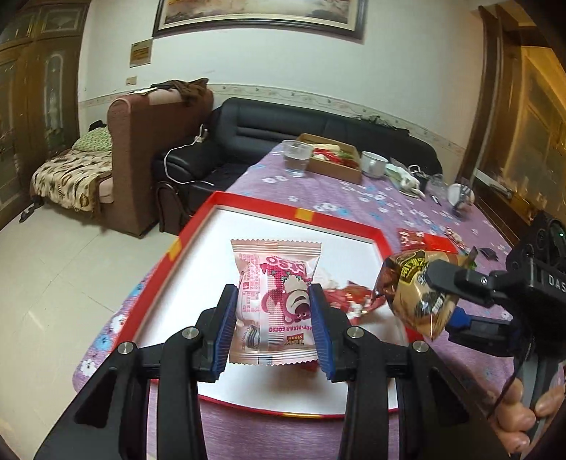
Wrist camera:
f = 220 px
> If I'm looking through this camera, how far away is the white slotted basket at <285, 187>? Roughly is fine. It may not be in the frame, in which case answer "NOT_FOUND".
NOT_FOUND
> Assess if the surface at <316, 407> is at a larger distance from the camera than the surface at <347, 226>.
no
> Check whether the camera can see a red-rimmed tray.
yes
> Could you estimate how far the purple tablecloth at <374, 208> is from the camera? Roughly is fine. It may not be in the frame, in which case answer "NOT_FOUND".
45 cm
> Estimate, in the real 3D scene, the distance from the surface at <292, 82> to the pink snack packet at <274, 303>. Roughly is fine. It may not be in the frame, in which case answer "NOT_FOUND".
187 cm
